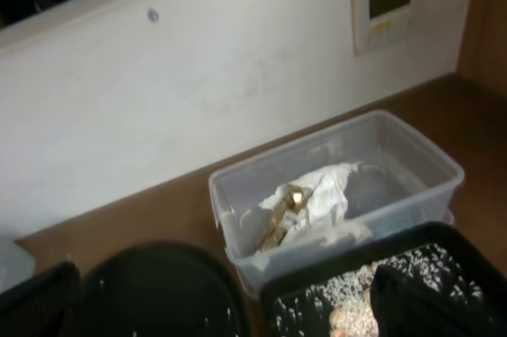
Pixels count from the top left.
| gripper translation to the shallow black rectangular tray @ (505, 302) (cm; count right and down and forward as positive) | 31.3, 20.9, 17.7 |
